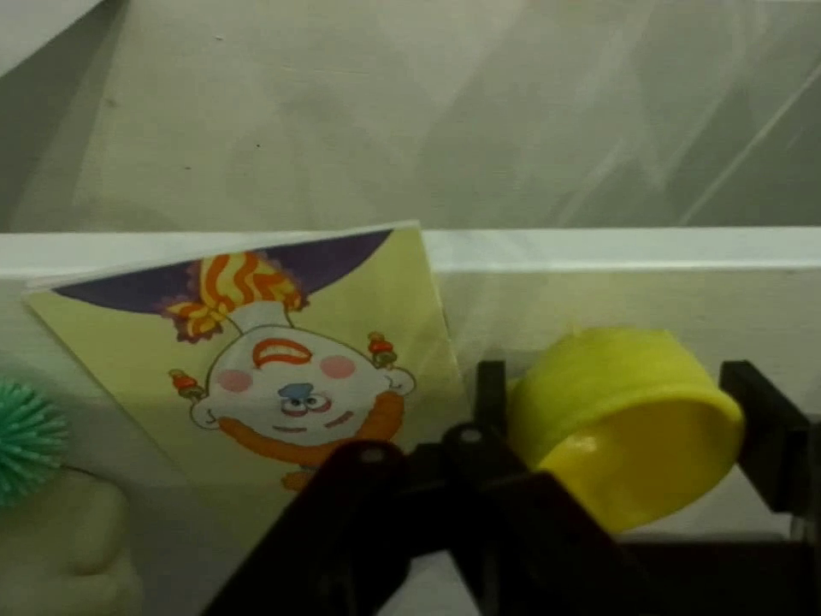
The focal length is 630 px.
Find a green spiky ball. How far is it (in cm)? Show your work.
Location: (7, 422)
Edges: (9, 381), (9, 505)
Size in pixels = 505 - 381 = 124 px
Physical size ~ 3.4 cm
Distance = focal length * physical size / size in pixels = 630 * 3.4 / 124 = 17.3 cm
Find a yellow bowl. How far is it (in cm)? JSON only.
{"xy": [607, 446], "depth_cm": 16.3}
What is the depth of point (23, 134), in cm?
42.3
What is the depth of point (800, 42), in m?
0.428
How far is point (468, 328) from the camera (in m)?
0.188
